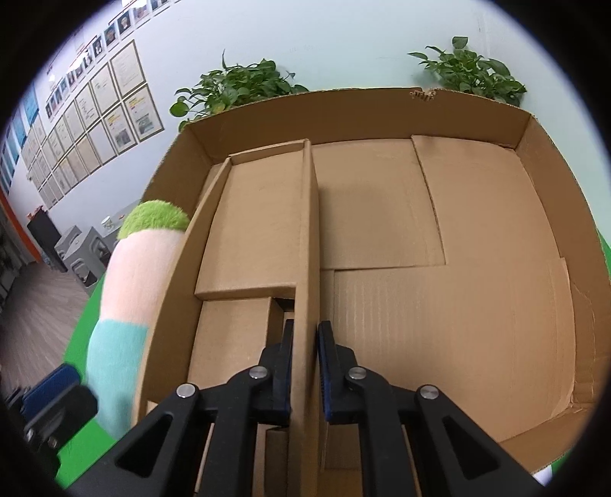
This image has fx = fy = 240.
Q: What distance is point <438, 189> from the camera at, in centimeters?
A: About 23cm.
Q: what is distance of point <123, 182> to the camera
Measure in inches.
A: About 52in.
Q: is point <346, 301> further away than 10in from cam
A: No.
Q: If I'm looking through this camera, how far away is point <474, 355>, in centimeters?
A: About 15cm.
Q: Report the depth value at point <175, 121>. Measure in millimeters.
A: About 1004mm.
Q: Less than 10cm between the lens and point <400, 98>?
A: No.
